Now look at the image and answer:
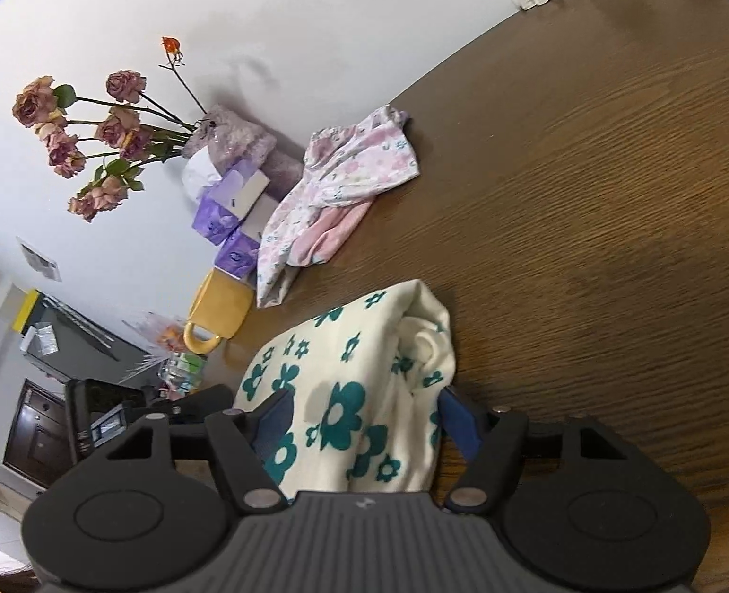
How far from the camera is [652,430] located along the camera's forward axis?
0.084 metres

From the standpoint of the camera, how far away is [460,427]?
10.6cm

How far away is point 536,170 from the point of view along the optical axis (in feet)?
0.630

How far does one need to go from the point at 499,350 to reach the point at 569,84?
0.214 m

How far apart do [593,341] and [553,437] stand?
6.6 centimetres

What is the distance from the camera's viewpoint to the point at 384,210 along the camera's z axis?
0.329 metres

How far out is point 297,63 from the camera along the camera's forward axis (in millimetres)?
509

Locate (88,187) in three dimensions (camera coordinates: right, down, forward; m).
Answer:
(-0.595, -0.241, 0.562)

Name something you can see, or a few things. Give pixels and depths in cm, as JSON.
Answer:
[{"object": "yellow mug", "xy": [216, 316], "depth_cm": 50.8}]

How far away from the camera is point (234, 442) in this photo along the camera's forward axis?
0.075 meters

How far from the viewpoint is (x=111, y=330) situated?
2.244 meters

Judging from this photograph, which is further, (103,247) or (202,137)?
(103,247)

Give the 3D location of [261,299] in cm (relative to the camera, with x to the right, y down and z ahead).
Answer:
(-12.4, 0.3, 41.1)

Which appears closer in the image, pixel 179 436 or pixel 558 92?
pixel 179 436

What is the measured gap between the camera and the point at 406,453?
12.6 centimetres

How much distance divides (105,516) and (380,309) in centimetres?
12.6

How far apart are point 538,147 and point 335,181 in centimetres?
21.0

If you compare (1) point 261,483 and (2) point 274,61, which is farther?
(2) point 274,61
